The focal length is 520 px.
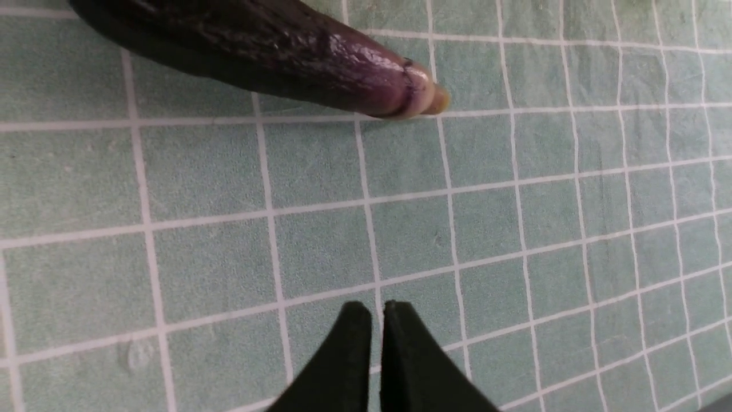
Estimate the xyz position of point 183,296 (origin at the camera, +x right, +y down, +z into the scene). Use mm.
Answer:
(-72, 33, 203)

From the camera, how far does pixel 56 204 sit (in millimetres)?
184

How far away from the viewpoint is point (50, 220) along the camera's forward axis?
183 mm

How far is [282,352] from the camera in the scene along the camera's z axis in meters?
0.222

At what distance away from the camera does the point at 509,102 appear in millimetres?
289

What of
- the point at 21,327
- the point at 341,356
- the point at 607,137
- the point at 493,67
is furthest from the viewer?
the point at 607,137

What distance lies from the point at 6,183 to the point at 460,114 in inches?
7.93

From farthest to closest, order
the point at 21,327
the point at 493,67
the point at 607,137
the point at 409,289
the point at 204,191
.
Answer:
the point at 607,137
the point at 493,67
the point at 409,289
the point at 204,191
the point at 21,327

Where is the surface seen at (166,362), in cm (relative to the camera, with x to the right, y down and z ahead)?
(-7.8, 5.8, 19.9)

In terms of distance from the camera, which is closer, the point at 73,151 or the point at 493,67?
the point at 73,151

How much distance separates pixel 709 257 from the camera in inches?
14.82

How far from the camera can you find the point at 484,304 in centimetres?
27.6

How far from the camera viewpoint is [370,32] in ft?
0.813

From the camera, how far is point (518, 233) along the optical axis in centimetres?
28.9

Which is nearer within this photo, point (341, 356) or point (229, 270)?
point (341, 356)

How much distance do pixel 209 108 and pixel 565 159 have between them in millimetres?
207

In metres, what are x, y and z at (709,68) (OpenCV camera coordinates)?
(0.253, -0.107, 0.385)

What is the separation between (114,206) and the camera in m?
0.192

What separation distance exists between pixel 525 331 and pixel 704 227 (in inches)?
7.33

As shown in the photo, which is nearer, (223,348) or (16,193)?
(16,193)

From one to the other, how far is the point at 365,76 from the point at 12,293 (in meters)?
0.150

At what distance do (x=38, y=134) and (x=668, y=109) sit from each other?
1.215ft

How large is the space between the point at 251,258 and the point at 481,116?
0.145 metres
